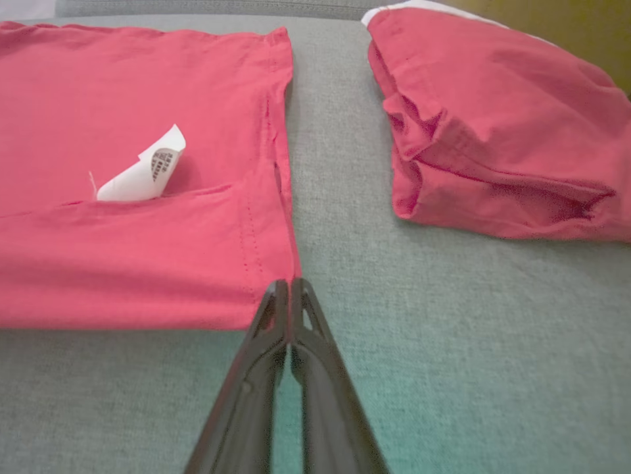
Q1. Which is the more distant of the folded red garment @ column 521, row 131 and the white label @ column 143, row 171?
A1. the folded red garment

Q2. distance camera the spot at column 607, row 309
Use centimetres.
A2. approx. 15.8 cm

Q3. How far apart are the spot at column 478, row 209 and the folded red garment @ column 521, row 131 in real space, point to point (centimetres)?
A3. approx. 4.1 cm

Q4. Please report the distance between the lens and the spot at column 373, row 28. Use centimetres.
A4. approx. 21.9 cm

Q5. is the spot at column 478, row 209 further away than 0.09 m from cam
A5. yes

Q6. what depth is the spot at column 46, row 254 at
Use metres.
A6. approx. 0.114 m

